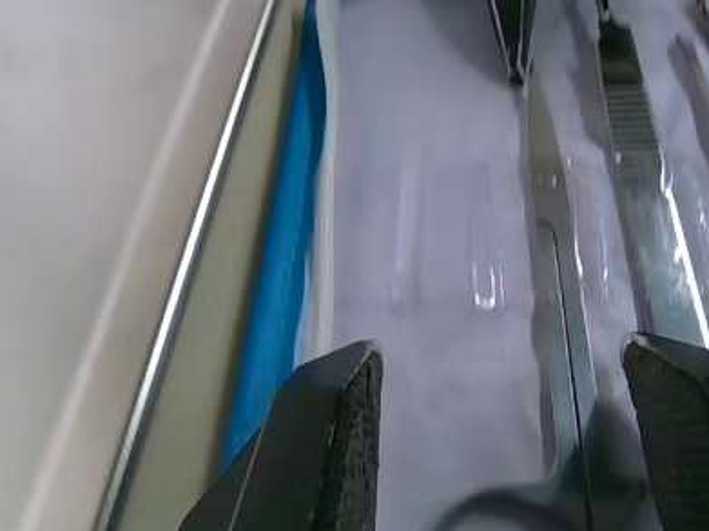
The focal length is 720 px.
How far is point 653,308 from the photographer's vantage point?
0.113 metres

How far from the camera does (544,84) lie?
0.148 m

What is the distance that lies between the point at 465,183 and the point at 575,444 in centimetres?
5.6

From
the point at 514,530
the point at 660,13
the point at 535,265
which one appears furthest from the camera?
the point at 660,13

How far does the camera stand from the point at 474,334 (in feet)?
0.390

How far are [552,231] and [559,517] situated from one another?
0.169 ft

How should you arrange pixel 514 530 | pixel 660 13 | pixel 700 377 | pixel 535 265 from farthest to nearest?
pixel 660 13 → pixel 535 265 → pixel 514 530 → pixel 700 377

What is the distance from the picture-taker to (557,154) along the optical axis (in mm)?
137

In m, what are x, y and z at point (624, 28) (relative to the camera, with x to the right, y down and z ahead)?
(0.060, -0.052, 0.153)

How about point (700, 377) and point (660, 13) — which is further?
point (660, 13)

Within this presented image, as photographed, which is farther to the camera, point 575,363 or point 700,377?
point 575,363

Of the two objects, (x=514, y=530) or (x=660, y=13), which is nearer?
(x=514, y=530)

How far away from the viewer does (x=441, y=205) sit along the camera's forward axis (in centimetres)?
13.6

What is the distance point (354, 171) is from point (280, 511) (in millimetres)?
92

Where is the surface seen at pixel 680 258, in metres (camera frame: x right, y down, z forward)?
(0.056, -0.001, 0.117)

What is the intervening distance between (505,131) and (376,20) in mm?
46

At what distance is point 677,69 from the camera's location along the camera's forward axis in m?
0.144

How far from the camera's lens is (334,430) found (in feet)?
0.235

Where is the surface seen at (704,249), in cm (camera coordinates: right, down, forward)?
(6.0, -0.3, 11.8)

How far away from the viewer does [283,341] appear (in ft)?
0.394

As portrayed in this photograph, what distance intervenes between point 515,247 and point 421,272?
0.018 meters

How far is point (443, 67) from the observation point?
0.157m

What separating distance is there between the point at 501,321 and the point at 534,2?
6.9cm
